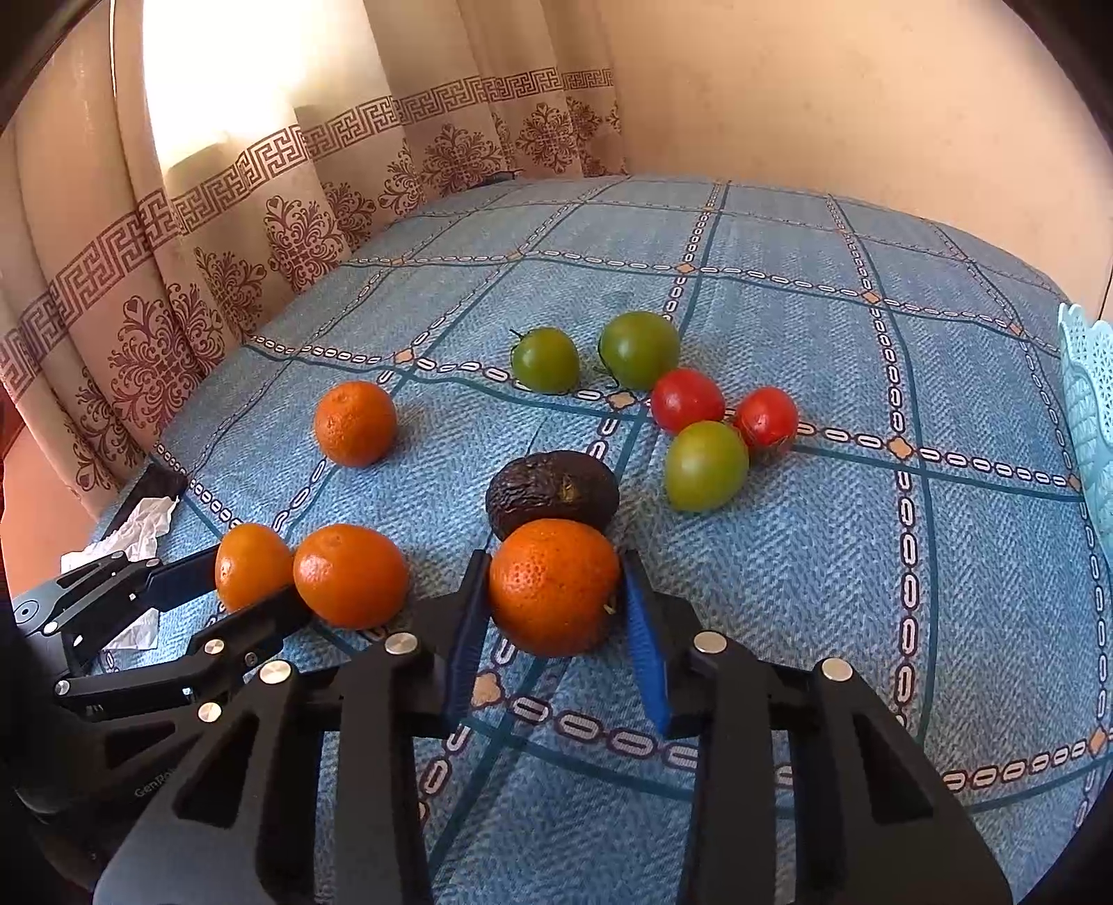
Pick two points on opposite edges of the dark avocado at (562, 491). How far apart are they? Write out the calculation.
True size ≈ 3.9 cm
Opposite edges: (485, 499), (617, 487)
Size in pixels = √((617 - 485)² + (499 - 487)²) = 133 px
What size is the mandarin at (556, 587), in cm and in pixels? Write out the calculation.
True size ≈ 3.2 cm
Opposite edges: (489, 574), (611, 599)
Size in pixels = √((611 - 489)² + (599 - 574)²) = 125 px
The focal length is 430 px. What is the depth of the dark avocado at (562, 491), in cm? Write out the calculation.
Depth = focal length × true size / size in pixels = 430 × 3.9 / 133 = 12.6 cm
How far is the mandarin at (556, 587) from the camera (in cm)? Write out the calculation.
Depth = focal length × true size / size in pixels = 430 × 3.2 / 125 = 11.0 cm
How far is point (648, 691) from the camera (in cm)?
7.5
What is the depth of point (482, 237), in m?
0.338
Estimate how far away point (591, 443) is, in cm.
17.0
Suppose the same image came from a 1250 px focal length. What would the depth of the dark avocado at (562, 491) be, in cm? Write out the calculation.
Depth = focal length × true size / size in pixels = 1250 × 3.9 / 133 = 36.7 cm
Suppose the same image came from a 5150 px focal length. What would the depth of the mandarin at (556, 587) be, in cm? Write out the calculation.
Depth = focal length × true size / size in pixels = 5150 × 3.2 / 125 = 131.8 cm
